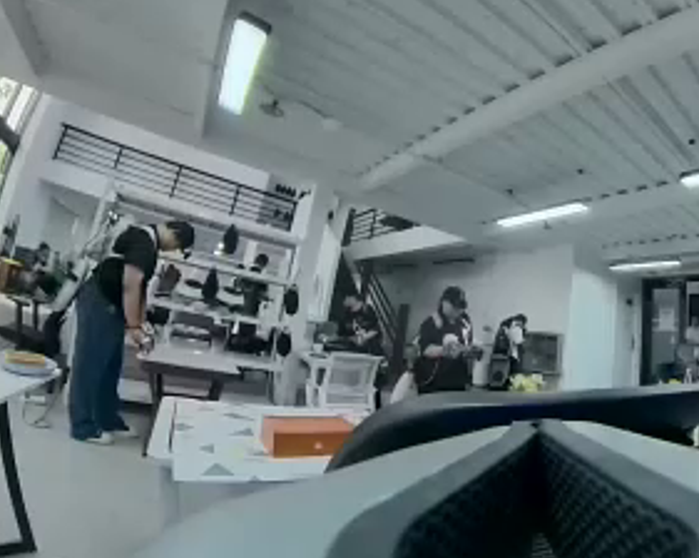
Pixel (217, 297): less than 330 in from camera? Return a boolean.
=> True
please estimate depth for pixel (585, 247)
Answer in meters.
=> I'd estimate 4.603 m.
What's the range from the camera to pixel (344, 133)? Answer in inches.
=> 146.2 in.
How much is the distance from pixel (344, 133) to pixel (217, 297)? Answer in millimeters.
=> It's about 1976 mm.
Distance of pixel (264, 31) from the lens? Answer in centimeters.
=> It's about 192.2 cm away.
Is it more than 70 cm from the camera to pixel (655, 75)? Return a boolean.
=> True
